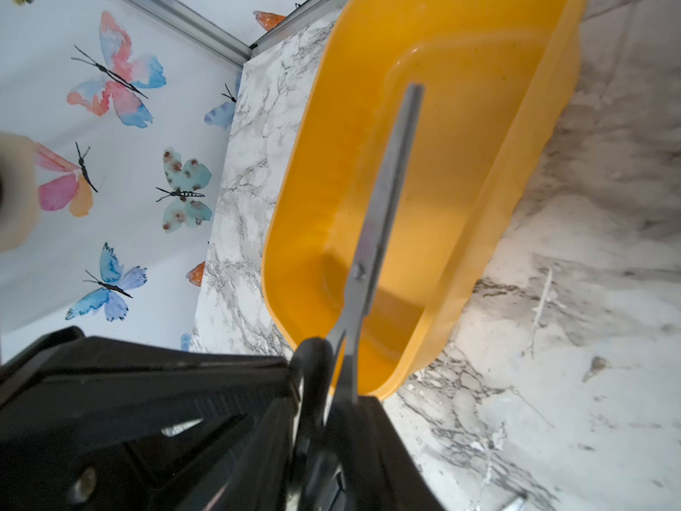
Of the surface at (x=176, y=203) and the surface at (x=307, y=176), the one in front from the camera's view is the surface at (x=307, y=176).
The surface at (x=445, y=449) lies at roughly 191 millimeters from the camera.
The picture puts the surface at (x=221, y=317) at a depth of 454 millimeters.
